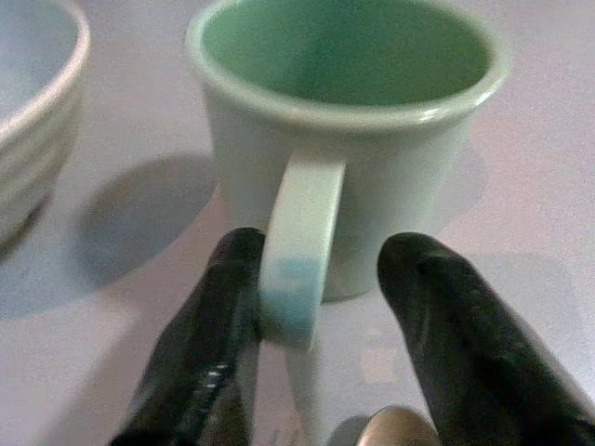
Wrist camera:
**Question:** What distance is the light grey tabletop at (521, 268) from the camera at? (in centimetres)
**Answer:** Approx. 13.9 centimetres.

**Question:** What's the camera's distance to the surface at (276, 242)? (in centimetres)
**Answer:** Approx. 7.2 centimetres.

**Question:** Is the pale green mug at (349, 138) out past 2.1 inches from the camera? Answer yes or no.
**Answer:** Yes.

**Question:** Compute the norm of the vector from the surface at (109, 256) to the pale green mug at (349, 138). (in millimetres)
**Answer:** Approx. 103 millimetres.

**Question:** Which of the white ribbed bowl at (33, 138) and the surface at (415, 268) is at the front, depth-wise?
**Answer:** The surface at (415, 268).

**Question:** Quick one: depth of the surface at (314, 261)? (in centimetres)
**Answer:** Approx. 7.1 centimetres.

